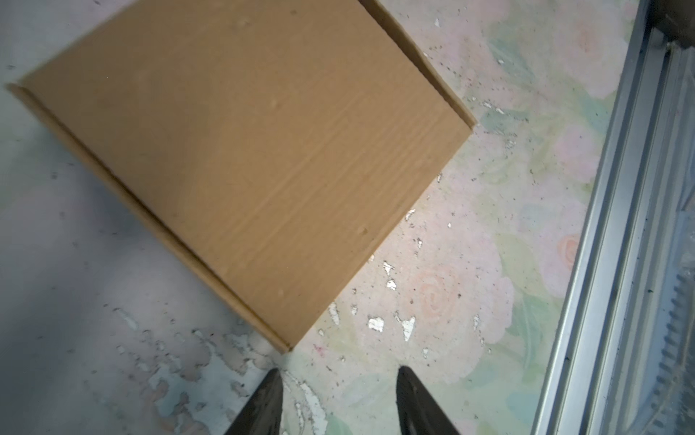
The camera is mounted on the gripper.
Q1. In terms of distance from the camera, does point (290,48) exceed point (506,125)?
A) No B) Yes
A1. A

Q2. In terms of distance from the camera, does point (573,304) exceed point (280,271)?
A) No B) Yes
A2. B

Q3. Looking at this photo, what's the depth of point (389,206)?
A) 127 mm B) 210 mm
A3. A

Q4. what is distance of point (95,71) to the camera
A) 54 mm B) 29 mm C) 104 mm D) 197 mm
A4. C

